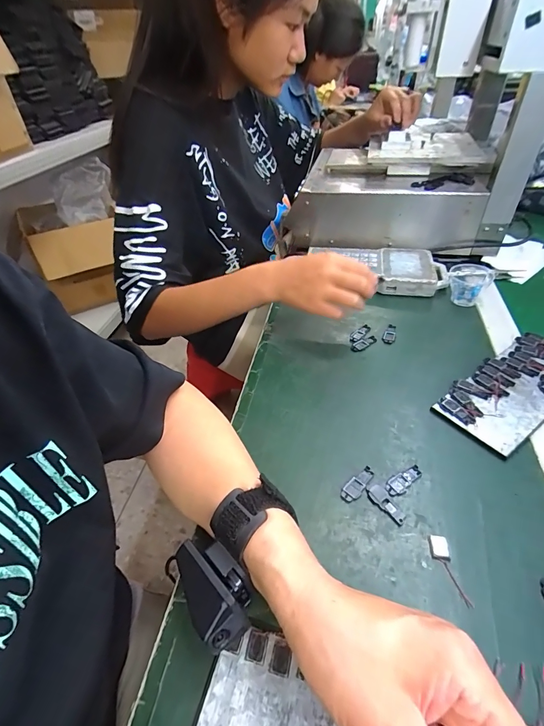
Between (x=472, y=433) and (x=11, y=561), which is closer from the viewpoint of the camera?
(x=11, y=561)

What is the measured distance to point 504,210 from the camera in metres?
0.541

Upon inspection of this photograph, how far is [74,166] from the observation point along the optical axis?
1257 millimetres

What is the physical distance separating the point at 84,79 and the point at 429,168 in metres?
1.256

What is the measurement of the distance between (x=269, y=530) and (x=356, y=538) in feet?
0.350

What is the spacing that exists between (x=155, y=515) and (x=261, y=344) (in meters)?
0.810

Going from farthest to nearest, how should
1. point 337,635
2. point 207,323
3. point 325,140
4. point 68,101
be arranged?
point 68,101 → point 325,140 → point 207,323 → point 337,635

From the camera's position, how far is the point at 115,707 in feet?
1.053

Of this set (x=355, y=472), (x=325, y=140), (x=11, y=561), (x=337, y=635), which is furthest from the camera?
(x=325, y=140)

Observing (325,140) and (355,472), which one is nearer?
(355,472)

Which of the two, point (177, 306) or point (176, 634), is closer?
point (176, 634)

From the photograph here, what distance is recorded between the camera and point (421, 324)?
503 mm

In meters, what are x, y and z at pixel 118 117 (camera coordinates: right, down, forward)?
(-0.252, -0.402, 0.585)

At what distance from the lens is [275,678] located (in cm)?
22.9

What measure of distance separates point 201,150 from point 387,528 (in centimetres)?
62.0

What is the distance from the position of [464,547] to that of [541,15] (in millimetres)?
575

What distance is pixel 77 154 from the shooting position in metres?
1.203

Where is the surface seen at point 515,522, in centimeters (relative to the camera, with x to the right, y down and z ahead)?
(20.0, 13.1, 29.4)

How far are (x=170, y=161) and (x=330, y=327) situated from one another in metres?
0.379

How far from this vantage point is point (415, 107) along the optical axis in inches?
23.51

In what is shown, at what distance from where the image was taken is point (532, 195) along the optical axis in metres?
0.717

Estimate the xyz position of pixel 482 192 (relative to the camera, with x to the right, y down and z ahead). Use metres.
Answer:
(0.316, -0.256, 0.536)

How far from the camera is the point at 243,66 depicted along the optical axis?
1.831ft
